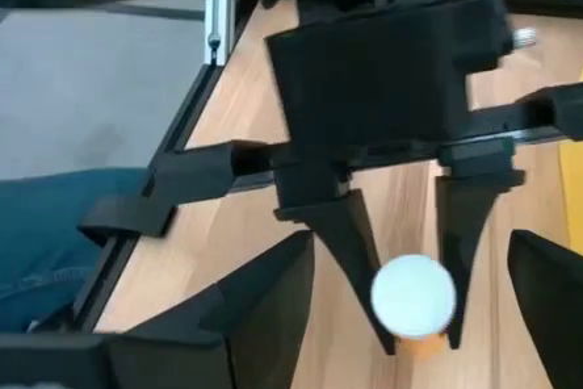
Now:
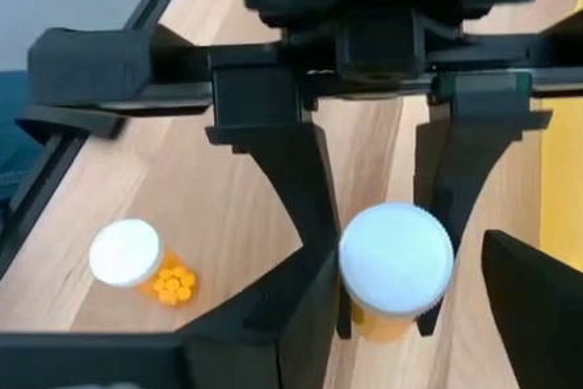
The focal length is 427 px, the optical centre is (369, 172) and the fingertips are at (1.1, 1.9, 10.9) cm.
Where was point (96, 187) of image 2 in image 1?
[150, 282]
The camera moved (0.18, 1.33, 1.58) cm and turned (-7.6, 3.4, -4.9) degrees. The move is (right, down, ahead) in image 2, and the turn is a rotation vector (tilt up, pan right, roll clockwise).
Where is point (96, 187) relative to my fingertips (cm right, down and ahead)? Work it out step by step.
In image 1: (150, 282)
Lens distortion: small
With the camera's turn undone = (150, 282) rotated by (7.6, -3.4, 4.9) degrees = (116, 206)
Shift in x = 116 - 96 = 20 px
Pixels from centre = 116 - 369 = -253 px
Depth = (focal length * move right - pixels from centre * move ahead) / shift = (427 * 0.18 - (-253) * 1.58) / 20 = (76.86 - (-399.74)) / 20 = 476.6 / 20 = 23.8 cm
Right of the camera ~ -15.4 cm
Down from the camera ~ 0.8 cm
Offset = (right, down, depth) - fingertips = (-15.4, 0.8, 23.8) - (1.1, 1.9, 10.9) = (-16.5, -1.1, 12.9) cm
Between the fingers? no
